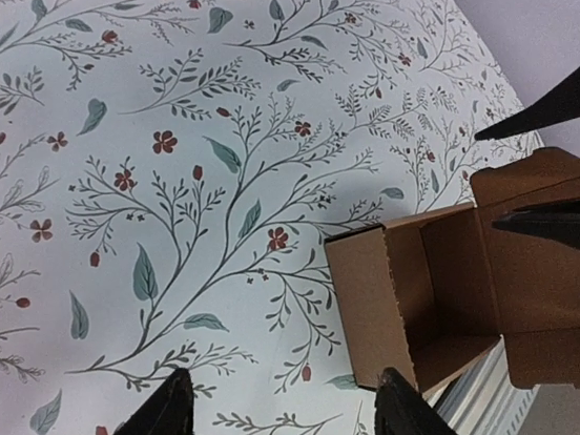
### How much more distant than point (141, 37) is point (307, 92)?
0.056 meters.

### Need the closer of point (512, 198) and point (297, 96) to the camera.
That's point (512, 198).

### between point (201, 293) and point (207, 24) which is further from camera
Point (207, 24) is the more distant one.

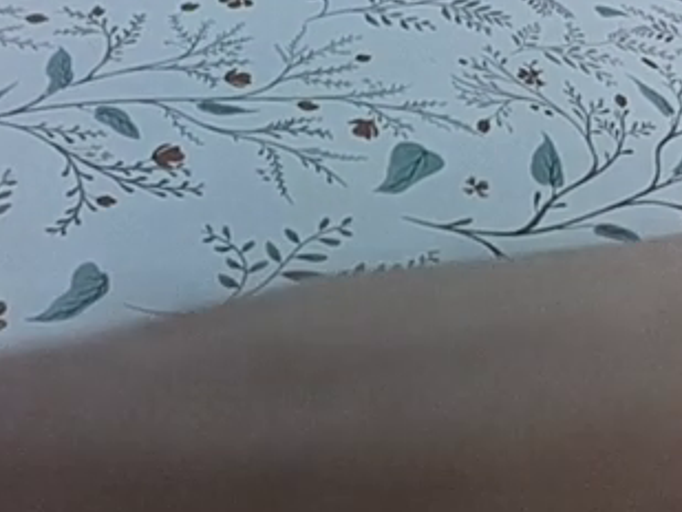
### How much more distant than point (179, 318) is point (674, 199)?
0.076 meters.

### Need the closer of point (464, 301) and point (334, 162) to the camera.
That's point (464, 301).

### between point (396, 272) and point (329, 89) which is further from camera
Point (329, 89) is the more distant one.

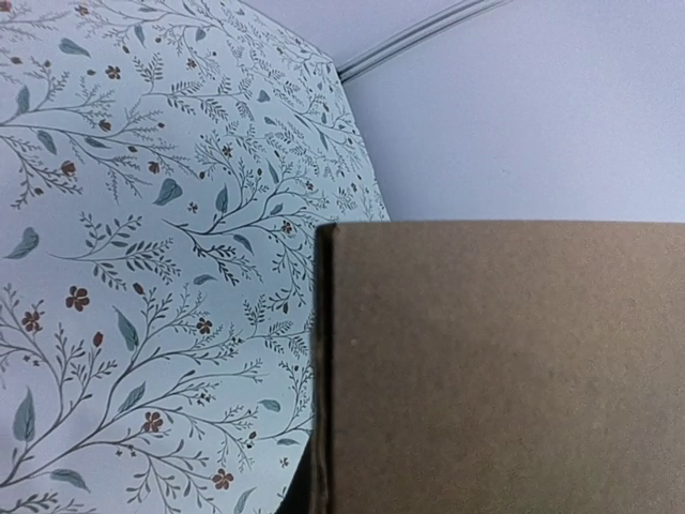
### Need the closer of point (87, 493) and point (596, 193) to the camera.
That's point (87, 493).

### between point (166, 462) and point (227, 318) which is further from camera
Point (227, 318) is the more distant one.

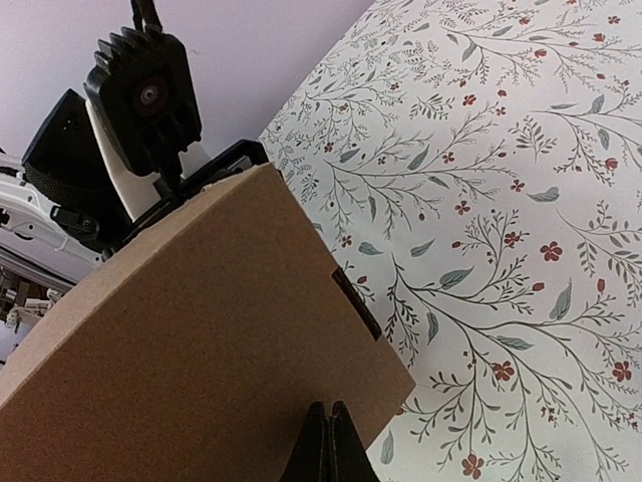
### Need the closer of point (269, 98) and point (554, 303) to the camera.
That's point (554, 303).

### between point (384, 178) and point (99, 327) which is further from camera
Point (384, 178) is the more distant one.

